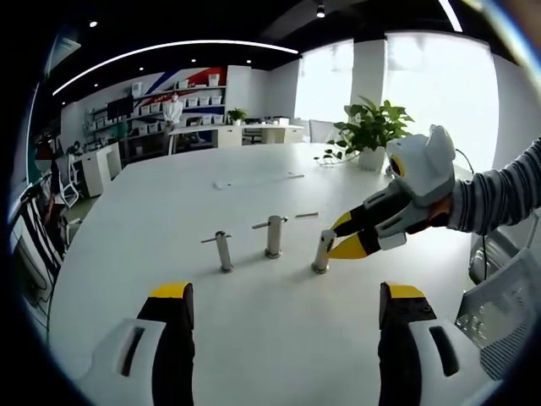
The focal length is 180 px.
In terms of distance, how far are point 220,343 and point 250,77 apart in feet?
19.796

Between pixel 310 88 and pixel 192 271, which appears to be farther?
pixel 310 88

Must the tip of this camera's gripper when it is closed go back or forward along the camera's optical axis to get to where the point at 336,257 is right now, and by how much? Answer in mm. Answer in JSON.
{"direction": "forward", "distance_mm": 95}

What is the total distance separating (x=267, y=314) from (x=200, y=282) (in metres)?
0.100

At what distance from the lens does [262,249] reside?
279 mm

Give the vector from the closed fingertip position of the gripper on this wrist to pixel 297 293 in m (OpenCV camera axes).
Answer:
(0.016, 0.053, 0.096)

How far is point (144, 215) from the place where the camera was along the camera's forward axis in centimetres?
32.9

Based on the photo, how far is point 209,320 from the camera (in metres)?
0.162

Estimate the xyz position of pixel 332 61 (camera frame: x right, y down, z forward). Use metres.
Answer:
(1.055, -3.007, 2.704)

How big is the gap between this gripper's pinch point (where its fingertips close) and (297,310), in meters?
0.099

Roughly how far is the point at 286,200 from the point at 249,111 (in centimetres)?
541.5

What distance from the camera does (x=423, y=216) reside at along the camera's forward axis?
0.486 feet

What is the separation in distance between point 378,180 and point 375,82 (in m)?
2.484

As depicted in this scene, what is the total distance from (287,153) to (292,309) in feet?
2.733

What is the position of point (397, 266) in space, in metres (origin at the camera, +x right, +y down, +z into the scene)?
(0.200, 0.104, 0.249)

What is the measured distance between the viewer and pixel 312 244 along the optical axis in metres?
0.298

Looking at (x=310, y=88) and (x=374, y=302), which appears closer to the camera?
(x=374, y=302)

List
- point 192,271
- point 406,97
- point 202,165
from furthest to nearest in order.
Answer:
point 406,97 → point 202,165 → point 192,271

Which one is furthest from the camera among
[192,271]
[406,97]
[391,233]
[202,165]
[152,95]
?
[152,95]

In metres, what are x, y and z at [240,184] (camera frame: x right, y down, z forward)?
(-0.118, -0.062, 0.503)

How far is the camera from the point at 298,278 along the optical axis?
9.16 inches

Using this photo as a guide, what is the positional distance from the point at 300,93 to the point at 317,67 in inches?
33.96

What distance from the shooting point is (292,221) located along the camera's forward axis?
0.358 meters

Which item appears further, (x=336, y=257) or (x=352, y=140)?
(x=352, y=140)

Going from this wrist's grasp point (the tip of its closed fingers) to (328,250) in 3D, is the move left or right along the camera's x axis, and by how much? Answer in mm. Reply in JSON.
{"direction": "right", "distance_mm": 58}

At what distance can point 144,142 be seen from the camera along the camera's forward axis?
12.284ft

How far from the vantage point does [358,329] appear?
0.525ft
